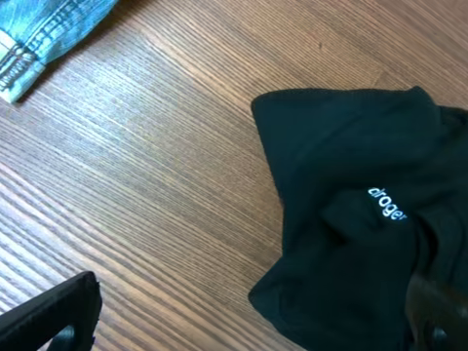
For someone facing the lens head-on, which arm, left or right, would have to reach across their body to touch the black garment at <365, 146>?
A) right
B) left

A

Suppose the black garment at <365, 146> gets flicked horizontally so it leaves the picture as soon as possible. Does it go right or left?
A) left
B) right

B

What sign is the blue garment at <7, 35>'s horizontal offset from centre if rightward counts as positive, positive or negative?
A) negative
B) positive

A

